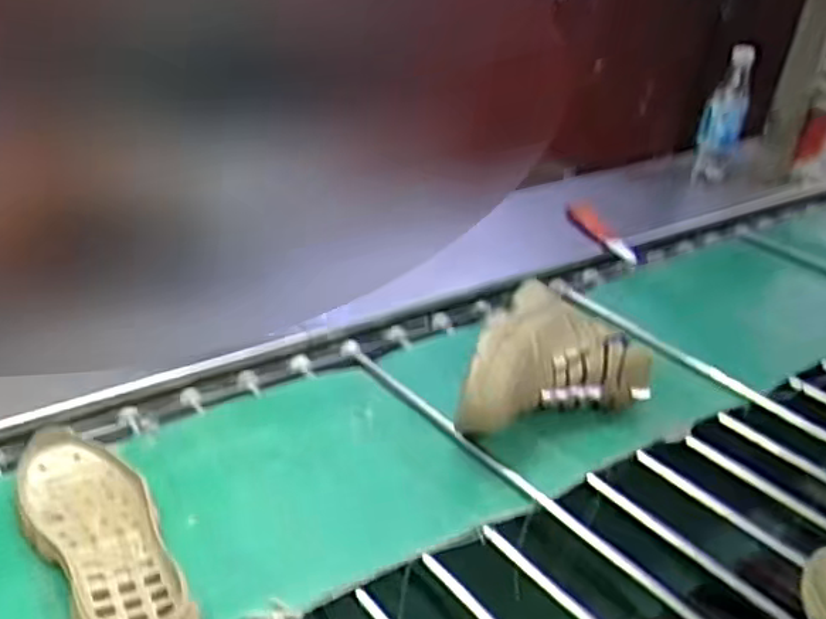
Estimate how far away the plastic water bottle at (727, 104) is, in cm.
137.5
